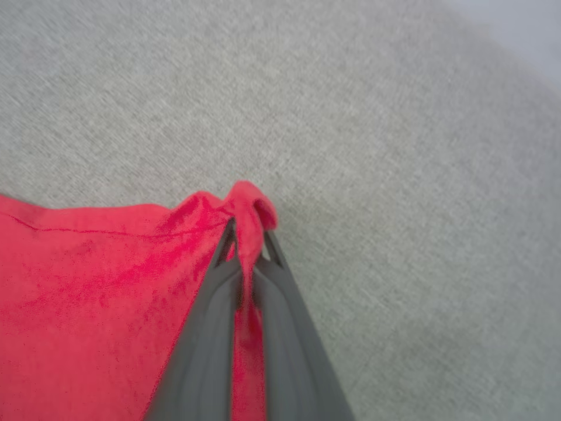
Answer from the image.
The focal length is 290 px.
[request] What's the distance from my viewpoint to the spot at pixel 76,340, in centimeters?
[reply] 10.6 centimeters
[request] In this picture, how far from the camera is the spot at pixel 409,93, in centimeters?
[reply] 17.4 centimeters
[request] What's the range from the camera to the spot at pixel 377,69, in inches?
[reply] 6.8 inches
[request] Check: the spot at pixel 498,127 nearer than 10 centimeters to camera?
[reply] No
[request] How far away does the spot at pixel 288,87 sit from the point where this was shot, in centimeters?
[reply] 15.4 centimeters
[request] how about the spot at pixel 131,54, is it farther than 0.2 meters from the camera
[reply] No
